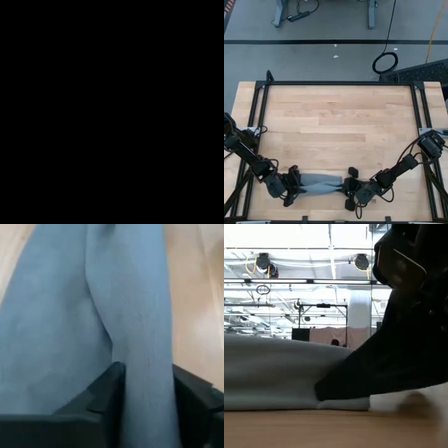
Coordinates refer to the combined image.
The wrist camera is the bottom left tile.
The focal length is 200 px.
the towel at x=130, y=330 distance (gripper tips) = 2.4 centimeters.
